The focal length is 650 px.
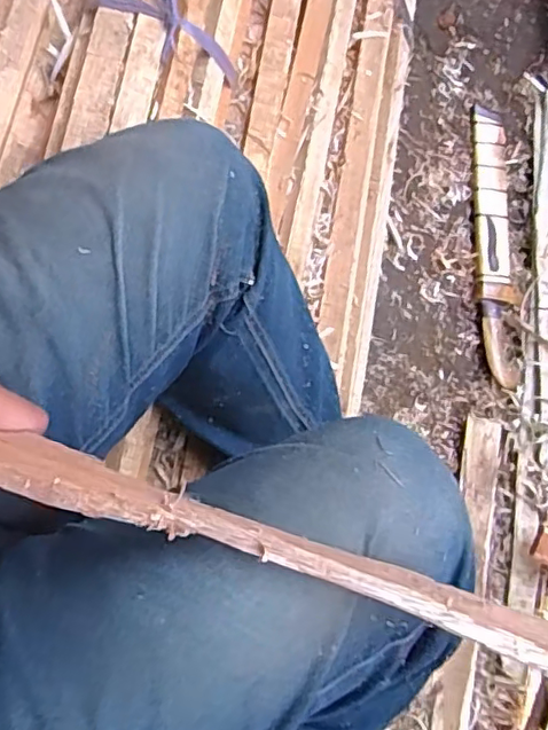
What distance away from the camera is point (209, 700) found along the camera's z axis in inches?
12.11

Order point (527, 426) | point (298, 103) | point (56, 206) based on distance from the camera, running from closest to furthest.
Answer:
point (56, 206), point (298, 103), point (527, 426)

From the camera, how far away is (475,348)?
102.4 centimetres

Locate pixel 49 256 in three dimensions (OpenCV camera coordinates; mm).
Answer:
(-141, -69, 414)

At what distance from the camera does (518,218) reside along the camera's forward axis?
3.549 feet

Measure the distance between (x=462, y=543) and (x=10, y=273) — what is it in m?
0.311

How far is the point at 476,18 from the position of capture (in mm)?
1077

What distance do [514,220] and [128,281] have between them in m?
0.855

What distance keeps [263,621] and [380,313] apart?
2.267 feet

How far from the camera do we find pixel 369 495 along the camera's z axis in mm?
329

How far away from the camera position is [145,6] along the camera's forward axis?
0.577 m

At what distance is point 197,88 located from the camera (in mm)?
607

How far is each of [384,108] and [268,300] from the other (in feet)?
1.648

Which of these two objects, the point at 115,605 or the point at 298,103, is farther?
the point at 298,103

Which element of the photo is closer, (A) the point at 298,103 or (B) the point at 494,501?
(A) the point at 298,103

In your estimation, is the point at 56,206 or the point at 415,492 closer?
the point at 415,492

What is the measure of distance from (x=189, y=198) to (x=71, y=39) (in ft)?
0.956

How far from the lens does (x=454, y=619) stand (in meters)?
0.293

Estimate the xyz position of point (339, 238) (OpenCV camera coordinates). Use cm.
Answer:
(8.0, -15.3, 77.5)

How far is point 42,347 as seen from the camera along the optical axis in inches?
16.16

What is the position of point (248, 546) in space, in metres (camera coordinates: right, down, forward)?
(-0.011, 0.082, 0.306)

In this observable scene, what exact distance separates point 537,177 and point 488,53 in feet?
0.785

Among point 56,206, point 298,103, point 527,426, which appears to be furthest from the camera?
point 527,426
